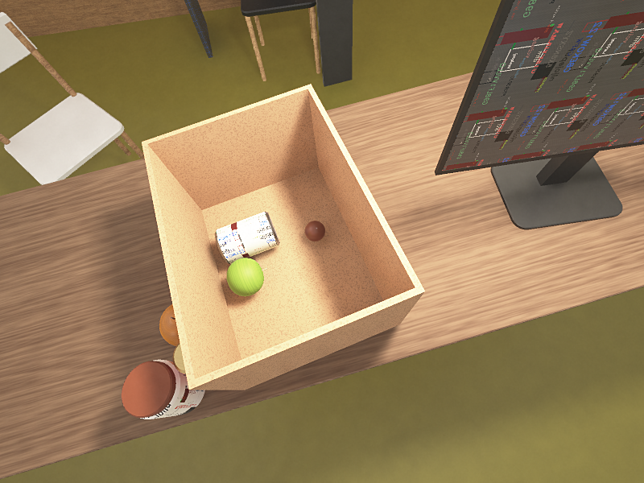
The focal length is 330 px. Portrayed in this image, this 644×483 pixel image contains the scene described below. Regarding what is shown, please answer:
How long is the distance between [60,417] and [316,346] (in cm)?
50.0

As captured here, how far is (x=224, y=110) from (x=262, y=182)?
1.712m

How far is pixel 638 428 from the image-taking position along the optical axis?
1.283 meters

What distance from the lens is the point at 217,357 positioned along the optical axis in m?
0.477

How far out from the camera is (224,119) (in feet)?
1.803

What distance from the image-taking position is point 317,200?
0.720 meters

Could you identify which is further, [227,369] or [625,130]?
[625,130]

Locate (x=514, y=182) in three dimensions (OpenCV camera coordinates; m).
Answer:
(0.410, -0.126, 0.692)

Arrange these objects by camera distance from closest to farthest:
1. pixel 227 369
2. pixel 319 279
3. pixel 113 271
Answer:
pixel 227 369, pixel 319 279, pixel 113 271

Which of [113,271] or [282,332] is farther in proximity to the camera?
[113,271]

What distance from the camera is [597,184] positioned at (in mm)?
675

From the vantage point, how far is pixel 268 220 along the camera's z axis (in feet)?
2.040

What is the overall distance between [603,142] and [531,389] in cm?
120.2

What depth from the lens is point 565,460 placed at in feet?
4.128

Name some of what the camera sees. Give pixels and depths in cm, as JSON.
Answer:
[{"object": "monitor", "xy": [552, 107], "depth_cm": 46.4}, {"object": "ball", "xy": [315, 231], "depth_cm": 64.3}, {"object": "jar", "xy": [158, 391], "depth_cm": 46.8}, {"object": "can", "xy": [246, 237], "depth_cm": 61.5}]

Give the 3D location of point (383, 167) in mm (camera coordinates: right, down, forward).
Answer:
(141, -171, 746)

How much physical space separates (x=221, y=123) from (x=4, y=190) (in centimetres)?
234.7

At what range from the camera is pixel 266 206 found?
723 millimetres
